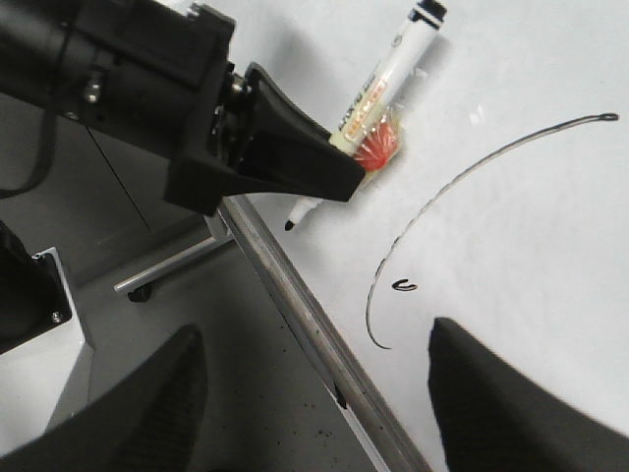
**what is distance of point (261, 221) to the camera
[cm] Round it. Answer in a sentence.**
Seen from the camera, point (261, 221) lies at a depth of 35 cm.

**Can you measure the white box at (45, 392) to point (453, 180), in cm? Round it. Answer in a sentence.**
The vector from the white box at (45, 392) to point (453, 180) has a length of 36 cm.

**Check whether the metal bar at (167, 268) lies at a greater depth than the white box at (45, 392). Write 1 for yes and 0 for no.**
1

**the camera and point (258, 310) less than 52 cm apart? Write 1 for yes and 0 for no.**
0

